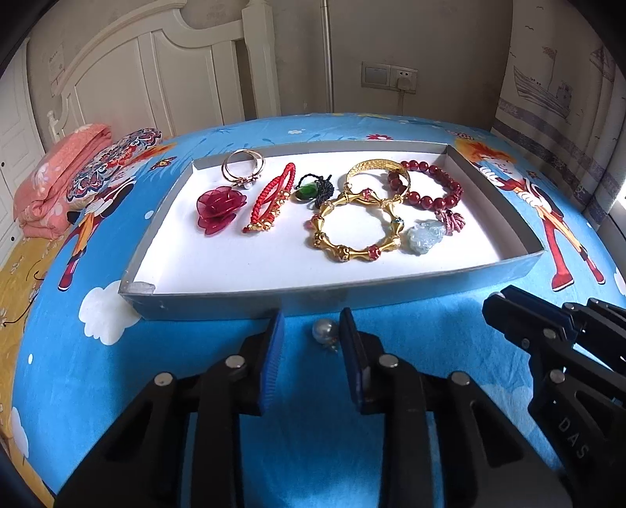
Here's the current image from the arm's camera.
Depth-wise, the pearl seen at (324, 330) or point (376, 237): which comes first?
The pearl seen at (324, 330)
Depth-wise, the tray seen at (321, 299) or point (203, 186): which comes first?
The tray seen at (321, 299)
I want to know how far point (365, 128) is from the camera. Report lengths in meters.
0.338 meters
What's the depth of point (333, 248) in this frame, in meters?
0.159 meters
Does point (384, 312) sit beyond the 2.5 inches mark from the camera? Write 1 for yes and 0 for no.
1
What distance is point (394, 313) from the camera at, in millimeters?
132 millimeters
